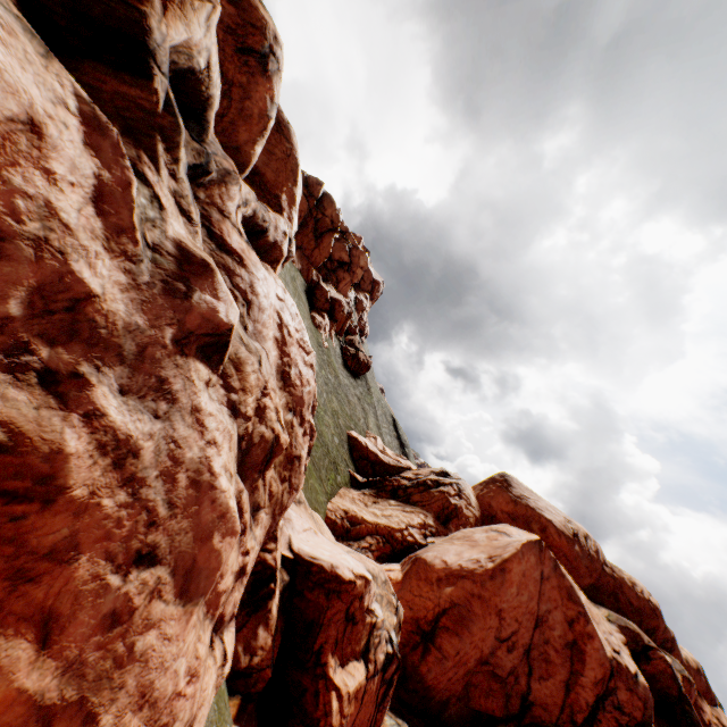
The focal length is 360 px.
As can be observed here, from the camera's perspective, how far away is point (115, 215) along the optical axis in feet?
9.26

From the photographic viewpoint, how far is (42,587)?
2.59 m

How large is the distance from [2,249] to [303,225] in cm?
5728

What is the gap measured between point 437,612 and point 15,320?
77.6 feet

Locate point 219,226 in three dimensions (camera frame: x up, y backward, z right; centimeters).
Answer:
(183, -486, -192)

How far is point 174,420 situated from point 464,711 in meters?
26.7

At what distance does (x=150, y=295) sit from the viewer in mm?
3164

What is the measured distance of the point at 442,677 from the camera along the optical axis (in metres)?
18.9

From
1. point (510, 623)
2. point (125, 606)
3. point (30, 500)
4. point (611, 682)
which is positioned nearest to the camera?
point (30, 500)

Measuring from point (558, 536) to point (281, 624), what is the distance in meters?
32.7

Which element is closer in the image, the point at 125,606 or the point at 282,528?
the point at 125,606

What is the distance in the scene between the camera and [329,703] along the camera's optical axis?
1056 cm

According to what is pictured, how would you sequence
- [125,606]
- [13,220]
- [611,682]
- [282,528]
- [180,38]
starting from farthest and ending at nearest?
[611,682] > [282,528] > [180,38] > [125,606] > [13,220]

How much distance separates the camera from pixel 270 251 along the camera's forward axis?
22.4 ft

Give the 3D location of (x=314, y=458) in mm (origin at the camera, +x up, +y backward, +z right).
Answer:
(-9361, -35875, -4877)

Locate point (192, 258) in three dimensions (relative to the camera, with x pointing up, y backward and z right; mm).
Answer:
(1042, -3605, -1696)

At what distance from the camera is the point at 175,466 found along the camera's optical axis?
3459mm

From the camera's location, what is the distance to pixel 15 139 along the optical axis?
7.06 feet

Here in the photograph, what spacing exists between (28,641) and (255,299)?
402 cm

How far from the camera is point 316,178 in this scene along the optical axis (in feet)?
186

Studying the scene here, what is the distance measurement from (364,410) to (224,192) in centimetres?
5573

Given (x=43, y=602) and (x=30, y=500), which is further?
(x=43, y=602)
